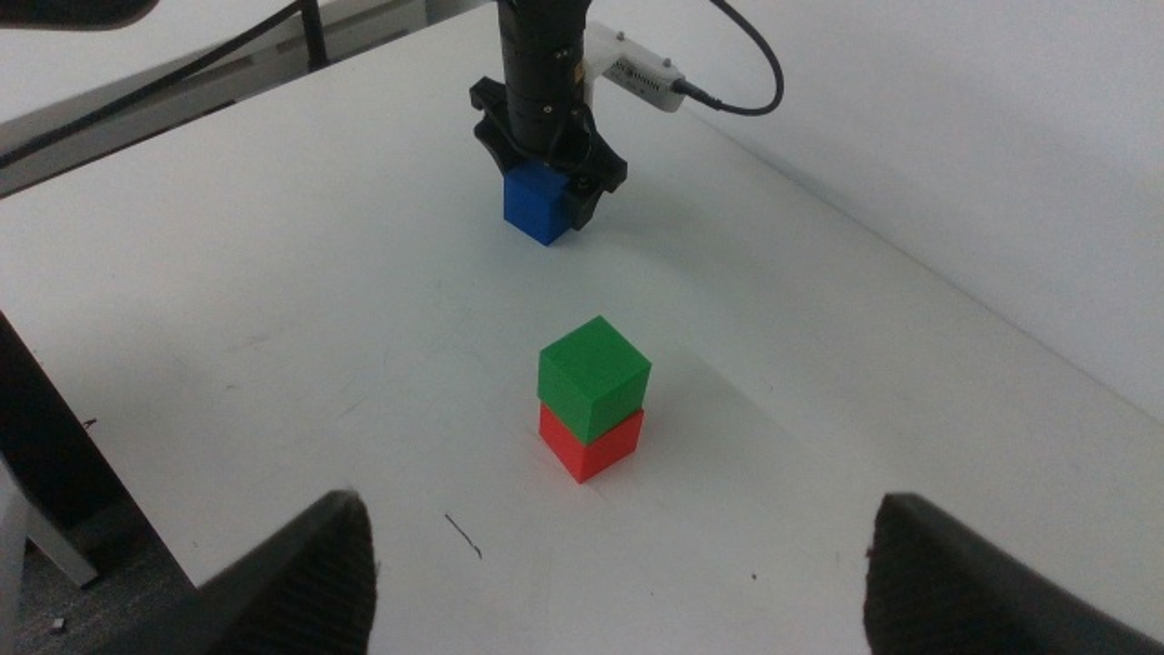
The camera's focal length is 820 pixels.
### Quick check: width of the green cube @ column 592, row 366, in centimetres?
6.7

